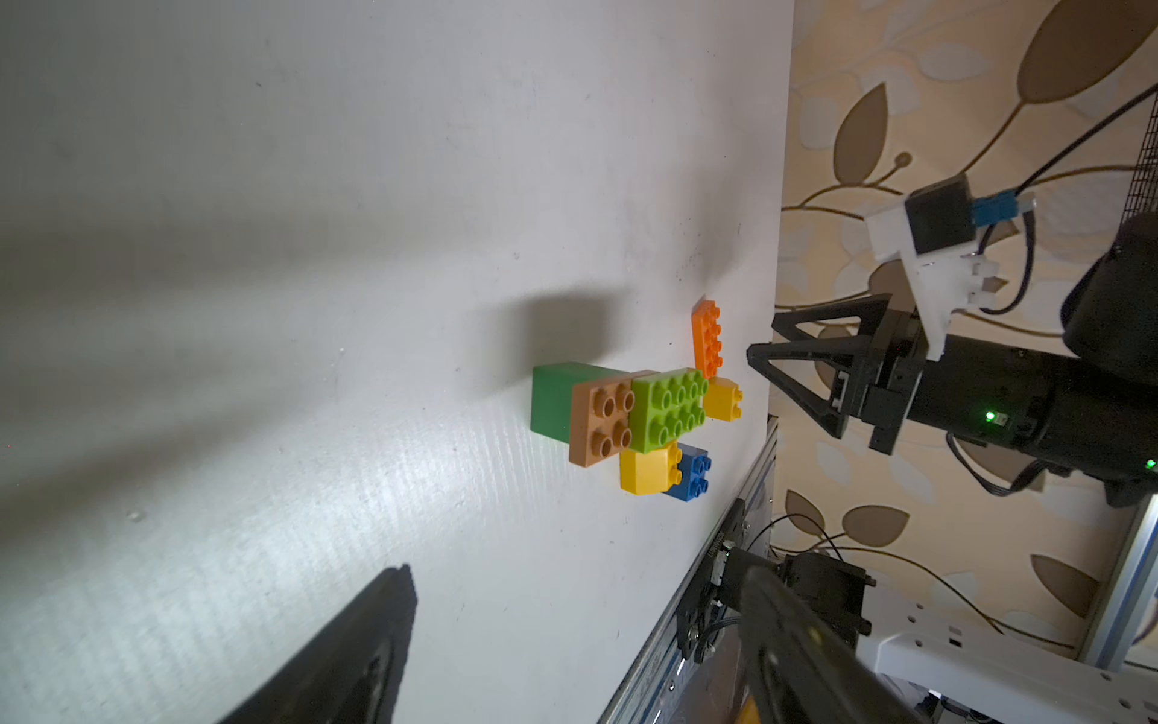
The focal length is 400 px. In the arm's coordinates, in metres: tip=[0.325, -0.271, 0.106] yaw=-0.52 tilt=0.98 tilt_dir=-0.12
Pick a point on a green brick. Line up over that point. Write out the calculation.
Green brick: at (669, 393)
Where the gripper would land: (383, 488)
Gap right in the picture ≈ 0.101 m
Gap up in the picture ≈ 0.023 m
Picture right, in the arm's axes = (cos(yaw), sin(yaw)) = (cos(-0.52), sin(-0.52)) = (0.868, -0.497)
Picture up, in the arm's axes = (-sin(yaw), cos(yaw)) = (0.497, 0.868)
Move = gap right * picture right + gap up * picture up = 0.101 * (0.868, -0.497) + 0.023 * (0.497, 0.868) = (0.099, -0.030) m
New position = tip + move = (0.325, -0.271) + (0.099, -0.030) = (0.424, -0.301) m
Length of the move = sqrt(0.099^2 + (-0.030)^2) = 0.103 m
Already lined up (within 0.02 m)? 0.103 >= 0.02, so no
